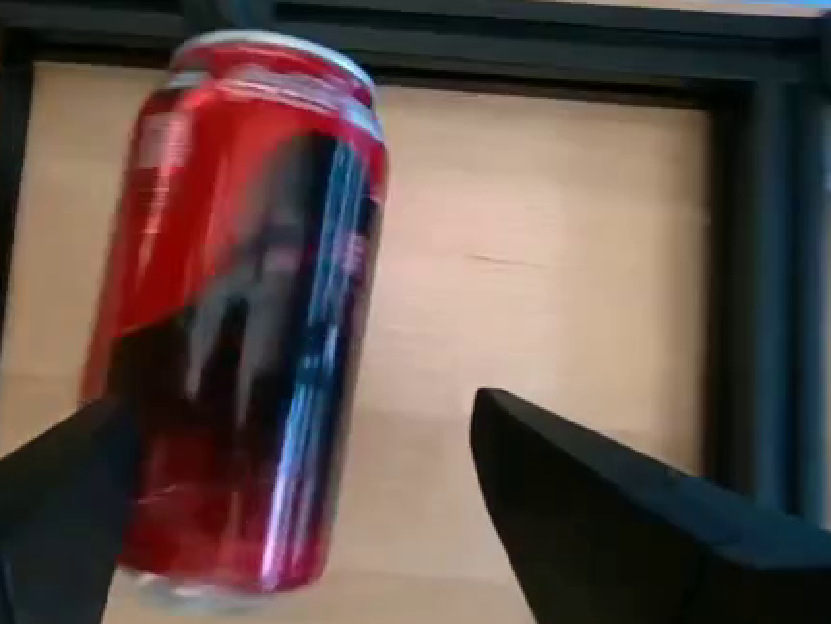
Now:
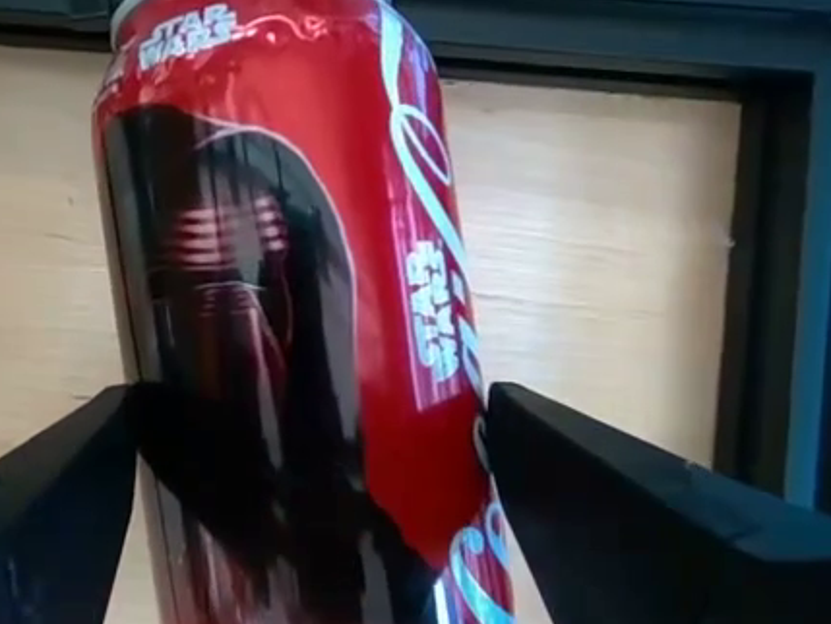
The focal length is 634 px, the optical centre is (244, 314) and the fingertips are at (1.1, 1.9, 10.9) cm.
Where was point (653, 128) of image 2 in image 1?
[633, 127]
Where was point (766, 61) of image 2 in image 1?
[716, 73]
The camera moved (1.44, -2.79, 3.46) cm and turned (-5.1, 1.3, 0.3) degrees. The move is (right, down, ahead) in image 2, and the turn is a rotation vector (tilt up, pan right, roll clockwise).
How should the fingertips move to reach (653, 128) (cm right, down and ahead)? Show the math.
In image 1: (633, 127)
Lens distortion: small
Corrected for the turn = (633, 127) rotated by (5.1, -1.3, -0.3) degrees = (624, 65)
Parallax in y = 65 - 128 = -63 px
Pixels from centre = 65 - 314 = -249 px
Depth = (focal length * move down - pixels from centre * move ahead) / parallax = (634 * (-2.79) - (-249) * 3.46) / (-63) = (-1768.86 - (-861.54)) / (-63) = -907.32 / (-63) = 14.4 cm
Right of the camera = (x - centre x) * depth / focal length = (653 - 244) * 14.4 / 634 = 9.3 cm
Down from the camera = (y - centre y) * depth / focal length = (128 - 314) * 14.4 / 634 = -4.2 cm
Offset = (right, down, depth) - fingertips = (9.3, -4.2, 14.4) - (1.1, 1.9, 10.9) = (8.2, -6.1, 3.5) cm
Would closing now pinch that exact spot? no
